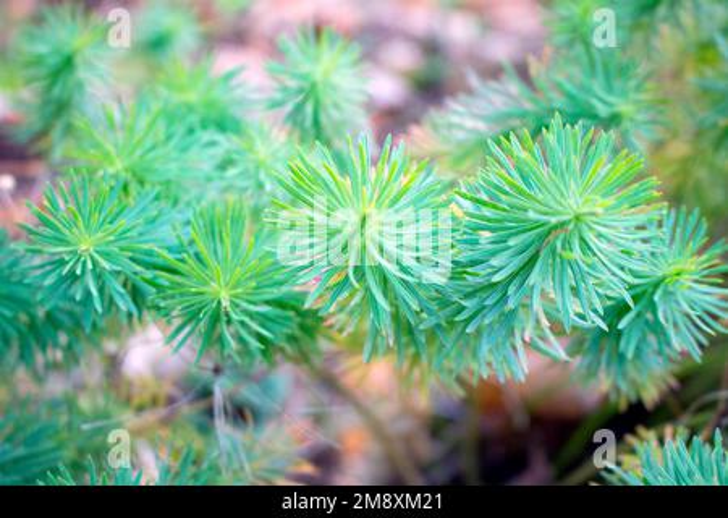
### Planning a pinch grasp on the spiky green rosette near (550, 233): how wide is it? Reply in plain English.
I'd put it at 0.051m.

### How far does the camera sit from the spiky green rosette near (550, 233)? Reply in plain English.
Its depth is about 0.283m.

